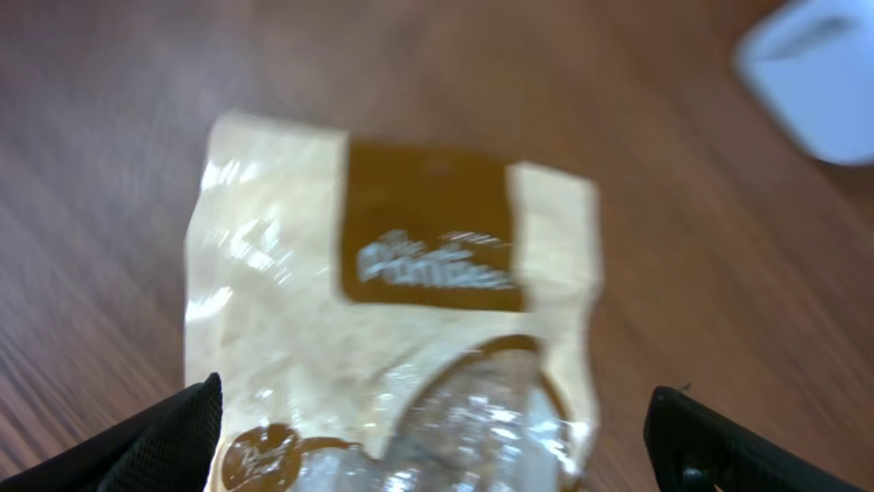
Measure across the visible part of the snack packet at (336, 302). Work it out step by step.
Actual size ≈ 16.1 cm
Edges: (187, 302), (593, 302)
Apparent size = 593 - 187 = 406 px
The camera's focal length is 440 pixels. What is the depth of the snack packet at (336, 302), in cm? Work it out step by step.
Depth = focal length · actual size / apparent size = 440 · 16.1 / 406 = 17.4 cm
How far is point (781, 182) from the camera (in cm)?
23.8
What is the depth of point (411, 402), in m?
0.167
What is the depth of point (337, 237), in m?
0.171
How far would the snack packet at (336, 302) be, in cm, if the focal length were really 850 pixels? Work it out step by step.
Depth = focal length · actual size / apparent size = 850 · 16.1 / 406 = 33.7 cm
